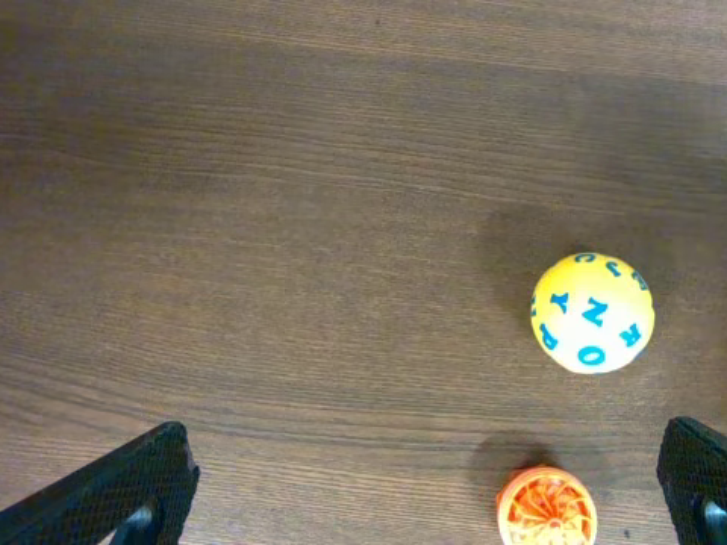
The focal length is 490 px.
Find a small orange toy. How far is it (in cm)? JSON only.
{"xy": [546, 507], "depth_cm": 25.8}
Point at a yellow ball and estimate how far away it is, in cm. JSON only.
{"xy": [592, 315], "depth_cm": 24.5}
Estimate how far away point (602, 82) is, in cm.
34.8
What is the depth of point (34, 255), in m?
0.316
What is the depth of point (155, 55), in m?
0.352
